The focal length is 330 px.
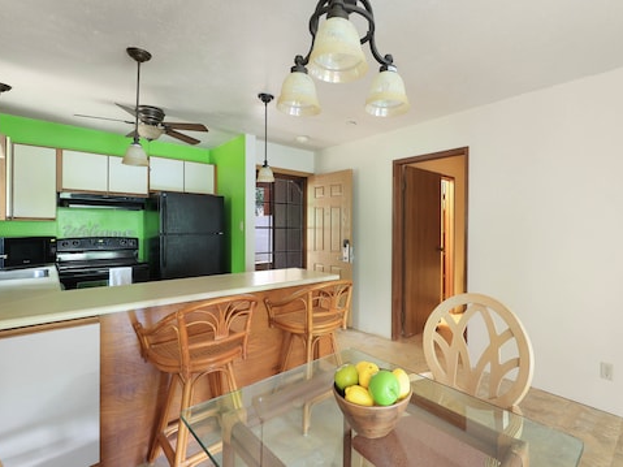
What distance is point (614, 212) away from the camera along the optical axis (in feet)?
6.58

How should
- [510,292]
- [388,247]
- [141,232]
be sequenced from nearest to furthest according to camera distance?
[510,292] < [388,247] < [141,232]

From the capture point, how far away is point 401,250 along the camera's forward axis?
3569 millimetres

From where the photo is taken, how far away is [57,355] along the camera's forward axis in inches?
61.2

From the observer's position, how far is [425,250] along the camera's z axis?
3900 mm

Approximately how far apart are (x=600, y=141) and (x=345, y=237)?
255cm

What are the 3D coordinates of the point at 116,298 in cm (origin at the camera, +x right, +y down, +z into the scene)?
(-100, 34, 182)

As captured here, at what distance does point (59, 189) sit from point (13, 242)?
64 cm

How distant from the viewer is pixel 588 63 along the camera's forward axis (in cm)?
193

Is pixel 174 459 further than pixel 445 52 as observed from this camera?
No

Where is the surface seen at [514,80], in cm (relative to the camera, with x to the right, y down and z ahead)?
(147, -111, 220)

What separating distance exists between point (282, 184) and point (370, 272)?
1794 millimetres

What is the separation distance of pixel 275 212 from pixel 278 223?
16cm

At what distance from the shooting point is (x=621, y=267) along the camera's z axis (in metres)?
1.98

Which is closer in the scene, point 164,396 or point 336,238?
point 164,396

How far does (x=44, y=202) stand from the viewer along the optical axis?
140 inches

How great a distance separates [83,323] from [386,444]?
4.70 feet

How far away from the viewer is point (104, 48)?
212cm

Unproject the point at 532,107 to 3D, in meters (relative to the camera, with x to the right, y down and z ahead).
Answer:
(1.74, -0.99, 2.39)

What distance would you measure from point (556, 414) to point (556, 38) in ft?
7.80

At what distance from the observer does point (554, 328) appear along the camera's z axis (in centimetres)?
227

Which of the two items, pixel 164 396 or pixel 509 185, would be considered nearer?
pixel 164 396

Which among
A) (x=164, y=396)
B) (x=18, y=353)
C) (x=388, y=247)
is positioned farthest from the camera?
(x=388, y=247)
